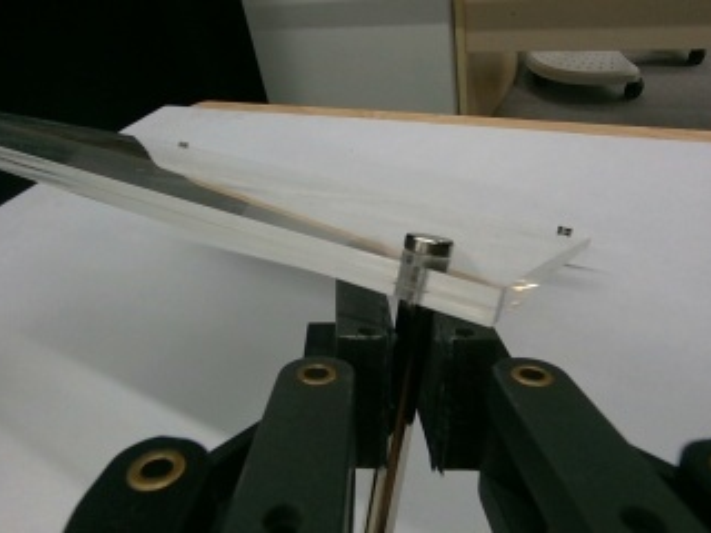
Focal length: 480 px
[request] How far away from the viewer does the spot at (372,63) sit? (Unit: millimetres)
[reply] approx. 1466 mm
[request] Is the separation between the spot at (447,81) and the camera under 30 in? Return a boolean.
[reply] false
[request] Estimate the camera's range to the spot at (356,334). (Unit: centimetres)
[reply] approx. 8.0 cm
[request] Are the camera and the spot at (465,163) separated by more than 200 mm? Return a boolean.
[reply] true
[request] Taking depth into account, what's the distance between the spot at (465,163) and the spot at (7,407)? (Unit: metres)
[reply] approx. 0.356 m
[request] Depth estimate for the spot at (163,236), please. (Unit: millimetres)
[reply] approx. 395 mm
